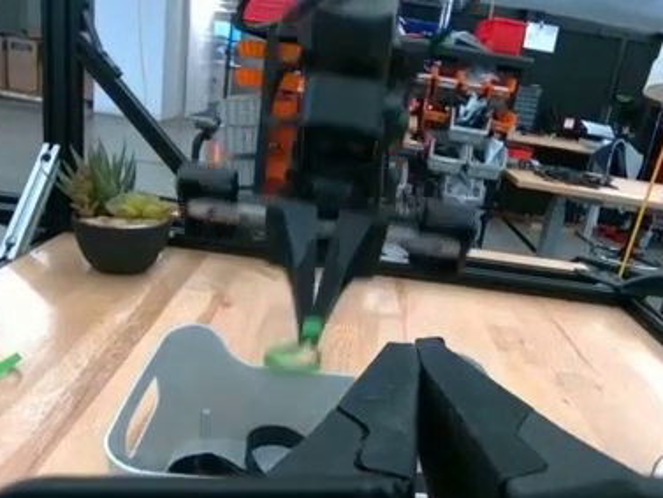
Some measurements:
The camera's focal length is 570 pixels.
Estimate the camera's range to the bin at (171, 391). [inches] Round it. About 13 inches.
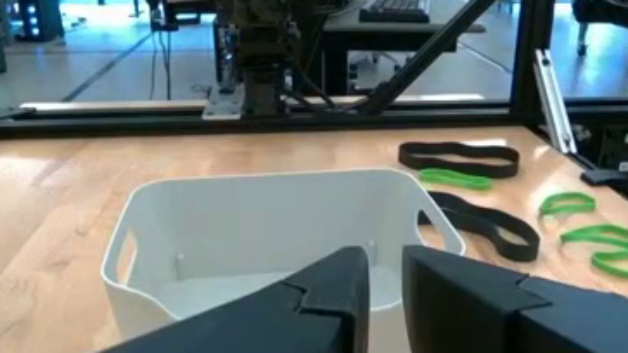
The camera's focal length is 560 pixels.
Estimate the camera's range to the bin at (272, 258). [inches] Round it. About 16 inches.
